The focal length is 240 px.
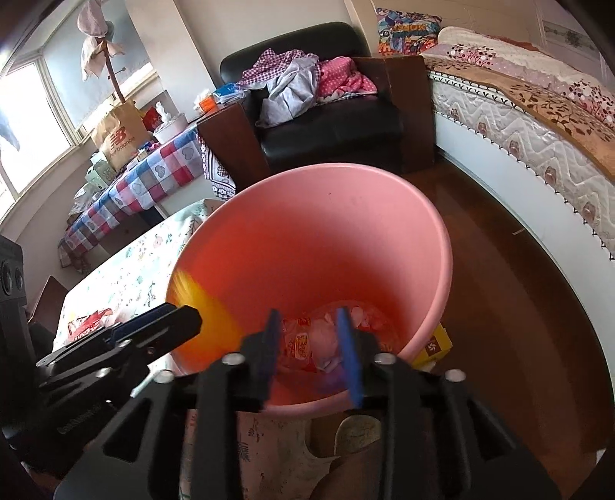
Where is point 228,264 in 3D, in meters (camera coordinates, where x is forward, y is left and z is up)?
(0.241, 0.085, -0.011)

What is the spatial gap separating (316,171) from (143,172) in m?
0.956

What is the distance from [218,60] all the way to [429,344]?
165.4 centimetres

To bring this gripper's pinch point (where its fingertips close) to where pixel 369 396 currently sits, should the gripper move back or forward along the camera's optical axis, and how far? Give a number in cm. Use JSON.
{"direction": "back", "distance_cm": 6.6}

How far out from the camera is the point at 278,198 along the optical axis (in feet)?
0.821

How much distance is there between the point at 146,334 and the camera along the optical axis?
9.5 cm

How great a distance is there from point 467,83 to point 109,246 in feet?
6.278

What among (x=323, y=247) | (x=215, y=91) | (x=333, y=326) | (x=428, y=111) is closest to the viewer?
(x=323, y=247)

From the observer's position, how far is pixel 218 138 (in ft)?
2.483

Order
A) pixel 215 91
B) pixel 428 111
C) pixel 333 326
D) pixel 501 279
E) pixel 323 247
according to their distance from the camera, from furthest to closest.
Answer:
1. pixel 215 91
2. pixel 428 111
3. pixel 501 279
4. pixel 333 326
5. pixel 323 247

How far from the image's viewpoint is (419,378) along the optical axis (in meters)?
0.066

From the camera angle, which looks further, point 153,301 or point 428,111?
point 428,111

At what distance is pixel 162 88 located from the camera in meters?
1.054

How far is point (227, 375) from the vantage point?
7.0cm

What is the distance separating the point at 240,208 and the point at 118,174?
4.561ft

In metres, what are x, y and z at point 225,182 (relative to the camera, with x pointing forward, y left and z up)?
(0.865, 0.328, 0.282)

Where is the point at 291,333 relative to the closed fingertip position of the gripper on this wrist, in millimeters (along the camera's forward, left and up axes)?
(164, 24, -66)

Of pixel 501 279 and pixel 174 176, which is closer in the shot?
pixel 501 279

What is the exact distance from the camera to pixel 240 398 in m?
0.065

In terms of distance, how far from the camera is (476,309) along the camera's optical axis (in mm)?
547

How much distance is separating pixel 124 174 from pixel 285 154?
839 millimetres

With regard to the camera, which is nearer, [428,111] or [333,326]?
[333,326]

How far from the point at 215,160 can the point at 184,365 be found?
2.781ft

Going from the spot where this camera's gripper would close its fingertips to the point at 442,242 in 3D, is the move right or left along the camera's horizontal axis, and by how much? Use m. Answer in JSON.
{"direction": "right", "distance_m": 0.080}

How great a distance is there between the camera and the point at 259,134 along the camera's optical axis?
32.58 inches

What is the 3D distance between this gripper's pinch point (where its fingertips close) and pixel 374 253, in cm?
14.7

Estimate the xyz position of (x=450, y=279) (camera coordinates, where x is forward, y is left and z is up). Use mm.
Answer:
(112, -77, -14)
